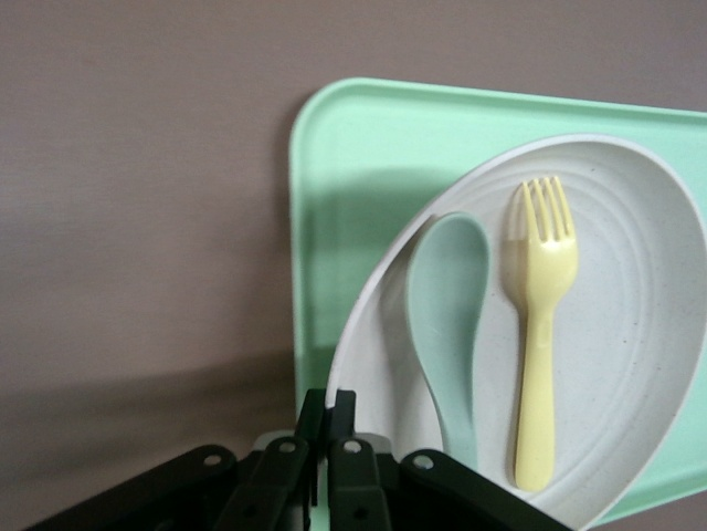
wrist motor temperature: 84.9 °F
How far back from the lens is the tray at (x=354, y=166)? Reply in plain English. The camera sees the tray at (x=354, y=166) at a depth of 20.0 cm.
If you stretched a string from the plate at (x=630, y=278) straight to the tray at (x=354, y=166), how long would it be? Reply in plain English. The distance from the plate at (x=630, y=278) to the tray at (x=354, y=166) is 13.7 cm.
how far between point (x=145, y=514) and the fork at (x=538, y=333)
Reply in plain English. distance from point (x=145, y=514) to the fork at (x=538, y=333) is roughly 15.7 cm
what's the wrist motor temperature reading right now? the wrist motor is at 84.9 °f.
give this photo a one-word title tableware
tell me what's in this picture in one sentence a yellow fork and a greenish spoon lie on a white plate on a mint green tray, with a black gripper reaching in from the bottom.
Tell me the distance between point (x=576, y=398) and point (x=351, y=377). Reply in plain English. Going straight from point (x=576, y=398) to point (x=351, y=377) covers 11.4 cm.
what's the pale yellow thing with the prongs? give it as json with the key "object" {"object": "fork"}
